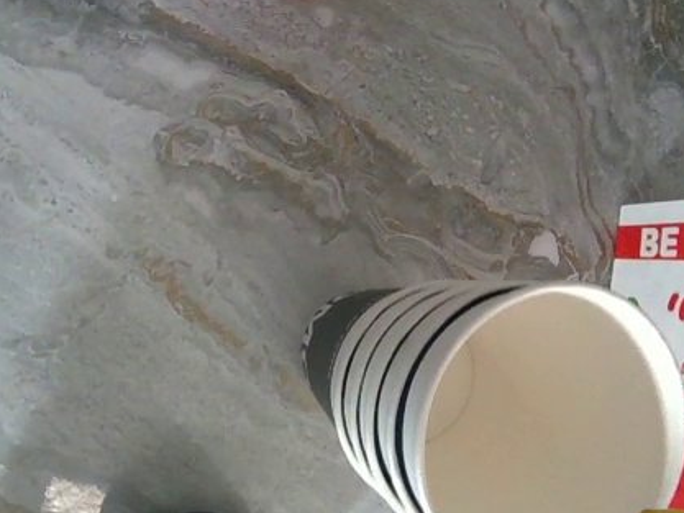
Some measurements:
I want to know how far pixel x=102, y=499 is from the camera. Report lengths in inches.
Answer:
Around 12.2 in.
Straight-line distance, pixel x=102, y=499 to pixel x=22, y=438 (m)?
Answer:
Around 0.050 m.
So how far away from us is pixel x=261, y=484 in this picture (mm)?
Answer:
Around 334 mm.
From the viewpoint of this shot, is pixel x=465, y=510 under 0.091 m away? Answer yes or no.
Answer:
No.
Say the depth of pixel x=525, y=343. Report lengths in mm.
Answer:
Around 240 mm.
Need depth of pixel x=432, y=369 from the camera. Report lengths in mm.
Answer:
Around 171 mm.
